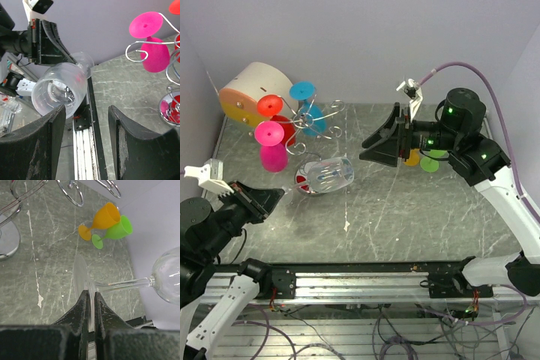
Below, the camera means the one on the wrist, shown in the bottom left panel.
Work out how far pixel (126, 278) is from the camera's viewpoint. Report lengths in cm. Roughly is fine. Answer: roughly 87 cm
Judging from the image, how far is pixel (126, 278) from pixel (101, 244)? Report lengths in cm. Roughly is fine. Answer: roughly 23 cm
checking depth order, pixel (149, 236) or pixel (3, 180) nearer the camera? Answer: pixel (3, 180)
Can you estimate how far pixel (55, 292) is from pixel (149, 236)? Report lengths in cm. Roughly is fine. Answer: roughly 65 cm
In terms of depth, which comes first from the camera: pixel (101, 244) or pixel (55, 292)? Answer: pixel (55, 292)
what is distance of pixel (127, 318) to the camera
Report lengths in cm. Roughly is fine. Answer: roughly 76 cm
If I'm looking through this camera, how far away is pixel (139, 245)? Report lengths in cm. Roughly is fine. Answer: roughly 98 cm
